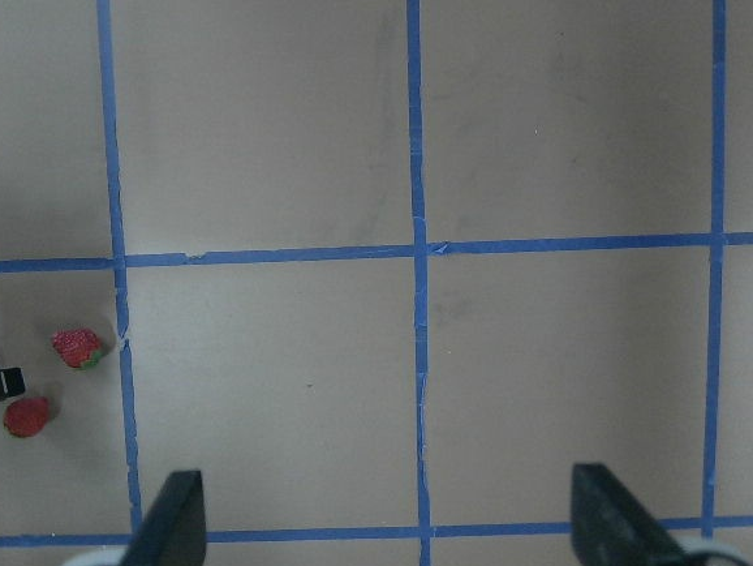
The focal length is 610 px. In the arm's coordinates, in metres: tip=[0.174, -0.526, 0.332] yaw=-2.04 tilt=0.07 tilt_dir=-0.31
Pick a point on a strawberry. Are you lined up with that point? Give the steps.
Strawberry: pixel (80, 346)
Where the gripper would land: (362, 321)
Gap right in the picture ~ -0.220 m
Gap up in the picture ~ -0.013 m
Picture right, in the arm's axes = (cos(yaw), sin(yaw)) = (cos(-2.04), sin(-2.04)) = (-0.452, -0.892)
Picture up, in the arm's axes = (-sin(yaw), cos(yaw)) = (0.892, -0.452)
Move = gap right * picture right + gap up * picture up = -0.220 * (-0.452, -0.892) + (-0.013) * (0.892, -0.452) = (0.088, 0.202) m
Goal = tip + move = (0.174, -0.526) + (0.088, 0.202) = (0.262, -0.324) m
Length of the move = sqrt(0.088**2 + 0.202**2) = 0.220 m
Lined up (within 0.02 m)? 0.220 >= 0.02, so no
